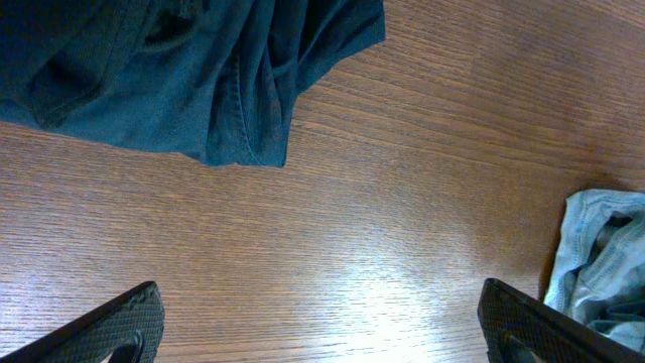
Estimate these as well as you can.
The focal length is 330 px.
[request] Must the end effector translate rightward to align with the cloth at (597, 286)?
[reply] Yes.
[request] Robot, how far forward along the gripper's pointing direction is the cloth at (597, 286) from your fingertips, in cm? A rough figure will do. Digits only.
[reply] 13
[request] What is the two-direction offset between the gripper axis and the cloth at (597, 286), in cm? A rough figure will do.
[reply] right 23, then down 12
